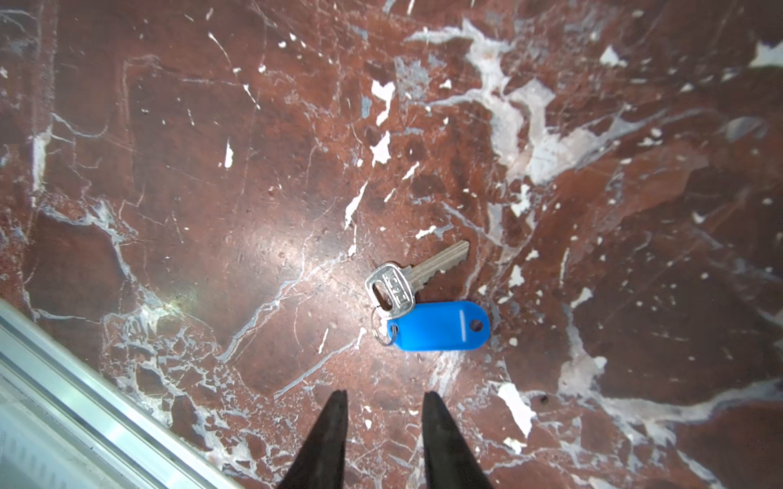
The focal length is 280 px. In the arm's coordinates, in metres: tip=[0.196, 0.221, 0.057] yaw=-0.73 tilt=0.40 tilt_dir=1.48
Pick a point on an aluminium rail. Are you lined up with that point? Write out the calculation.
Aluminium rail: pixel (85, 402)
Spot straight below the gripper: (399, 341)
Offset right in the image ~ -0.236 m
Offset up in the image ~ -0.074 m
Image right, in the arm's axes = (cos(yaw), sin(yaw)) = (cos(-0.73), sin(-0.73)) = (0.745, -0.667)
Image up, in the arm's axes = (-sin(yaw), cos(yaw)) = (0.667, 0.745)
Move = offset right * image right + offset up * image up = -0.236 * (0.745, -0.667) + (-0.074) * (0.667, 0.745) = (-0.225, 0.102) m
New position = tip + move = (0.196, 0.221) + (-0.225, 0.102) = (-0.029, 0.323) m
Length of the move = sqrt((-0.225)**2 + 0.102**2) = 0.247 m
Lined up (within 0.02 m)? 0.247 >= 0.02, so no
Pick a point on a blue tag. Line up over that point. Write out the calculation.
Blue tag: pixel (441, 326)
Spot straight below the gripper: (399, 341)
Offset right in the image ~ 0.020 m
Offset up in the image ~ 0.009 m
Image right, in the arm's axes = (cos(yaw), sin(yaw)) = (cos(-0.73), sin(-0.73)) = (0.745, -0.667)
Image up, in the arm's axes = (-sin(yaw), cos(yaw)) = (0.667, 0.745)
Move = offset right * image right + offset up * image up = 0.020 * (0.745, -0.667) + 0.009 * (0.667, 0.745) = (0.021, -0.007) m
New position = tip + move = (0.196, 0.221) + (0.021, -0.007) = (0.217, 0.214) m
Length of the move = sqrt(0.021**2 + (-0.007)**2) = 0.022 m
Already lined up (within 0.02 m)? 0.022 >= 0.02, so no
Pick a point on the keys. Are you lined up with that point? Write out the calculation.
Keys: pixel (417, 271)
Spot straight below the gripper: (399, 341)
Offset right in the image ~ 0.008 m
Offset up in the image ~ 0.033 m
Image right, in the arm's axes = (cos(yaw), sin(yaw)) = (cos(-0.73), sin(-0.73)) = (0.745, -0.667)
Image up, in the arm's axes = (-sin(yaw), cos(yaw)) = (0.667, 0.745)
Move = offset right * image right + offset up * image up = 0.008 * (0.745, -0.667) + 0.033 * (0.667, 0.745) = (0.028, 0.019) m
New position = tip + move = (0.196, 0.221) + (0.028, 0.019) = (0.224, 0.240) m
Length of the move = sqrt(0.028**2 + 0.019**2) = 0.034 m
Lined up (within 0.02 m)? 0.034 >= 0.02, so no
